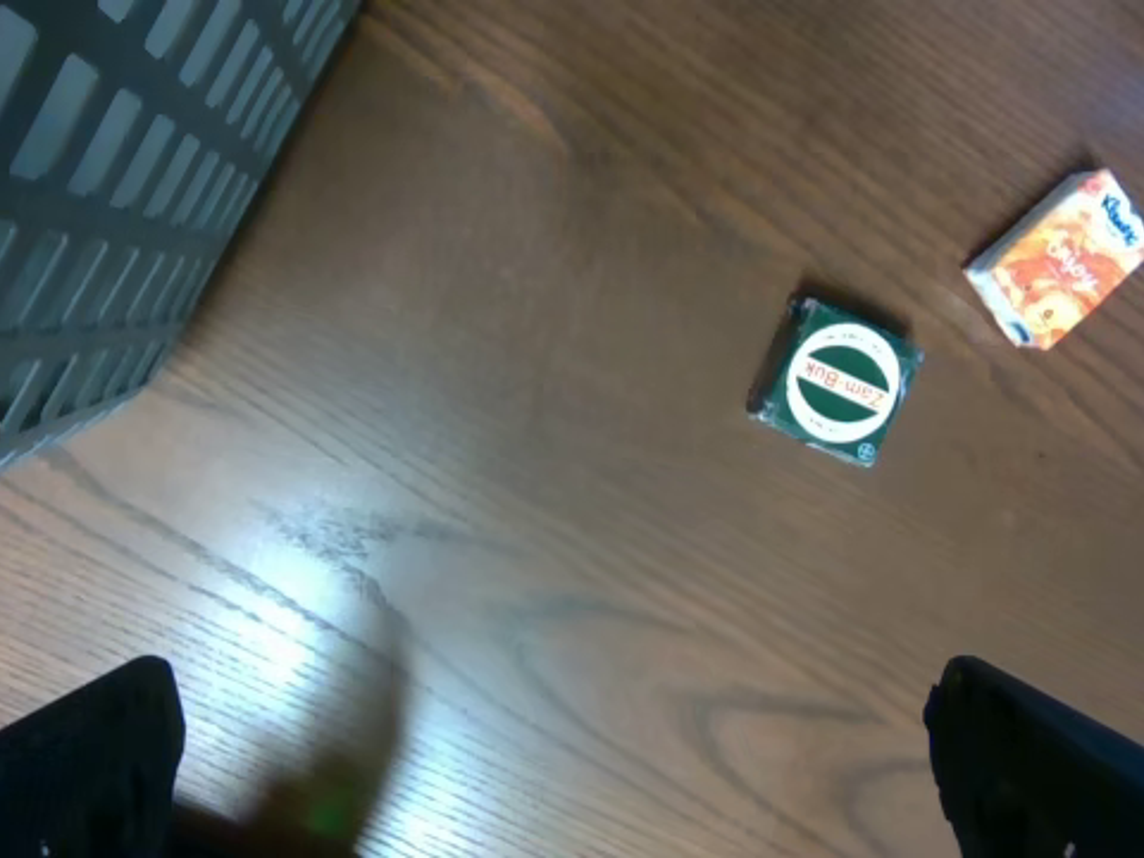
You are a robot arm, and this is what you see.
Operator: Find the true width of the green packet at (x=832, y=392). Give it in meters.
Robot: It's about 0.064 m across.
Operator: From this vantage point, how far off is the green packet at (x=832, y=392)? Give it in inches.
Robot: That's 14.3 in.
